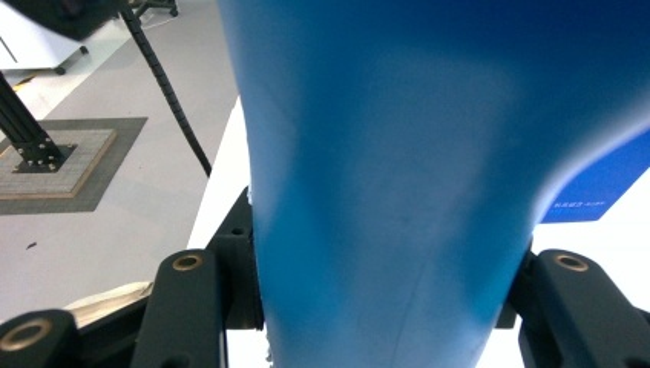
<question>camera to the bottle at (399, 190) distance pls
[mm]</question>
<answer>Around 51 mm.</answer>
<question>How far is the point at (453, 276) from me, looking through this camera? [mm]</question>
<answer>Maybe 60 mm.</answer>
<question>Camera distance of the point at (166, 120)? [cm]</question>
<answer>Approximately 187.2 cm.</answer>
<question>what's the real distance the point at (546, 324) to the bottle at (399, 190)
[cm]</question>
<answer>I get 4.6 cm.</answer>
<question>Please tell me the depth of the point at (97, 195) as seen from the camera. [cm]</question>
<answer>Close to 147.6 cm.</answer>
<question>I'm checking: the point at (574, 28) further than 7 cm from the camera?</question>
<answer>no</answer>
